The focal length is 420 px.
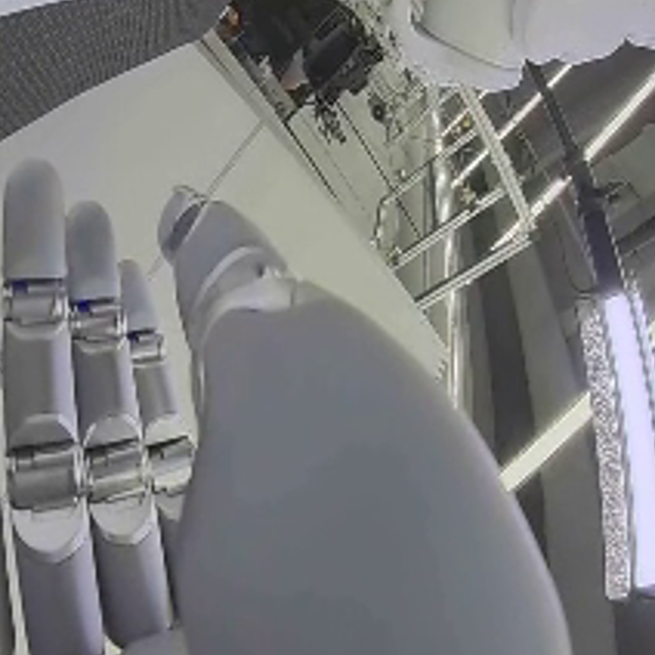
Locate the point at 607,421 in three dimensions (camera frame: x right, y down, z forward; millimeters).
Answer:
(427, 102, 565)

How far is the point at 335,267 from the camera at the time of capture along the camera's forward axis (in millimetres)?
1464

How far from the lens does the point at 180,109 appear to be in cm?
109.8

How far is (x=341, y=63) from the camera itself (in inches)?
72.02

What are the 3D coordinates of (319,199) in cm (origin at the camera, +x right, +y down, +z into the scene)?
(-2.0, -34.6, 140.6)

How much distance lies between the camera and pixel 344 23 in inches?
67.97

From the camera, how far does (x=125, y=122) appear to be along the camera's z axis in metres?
1.00

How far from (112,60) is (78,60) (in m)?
0.09

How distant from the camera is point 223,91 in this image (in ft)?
3.79

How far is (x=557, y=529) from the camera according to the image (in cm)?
240.7

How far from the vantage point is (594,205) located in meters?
0.67

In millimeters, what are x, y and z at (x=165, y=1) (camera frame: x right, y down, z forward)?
(-166, -297, 396)

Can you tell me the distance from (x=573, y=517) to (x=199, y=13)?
2834mm

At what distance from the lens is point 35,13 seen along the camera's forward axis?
212 mm

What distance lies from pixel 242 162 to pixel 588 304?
3.188 feet
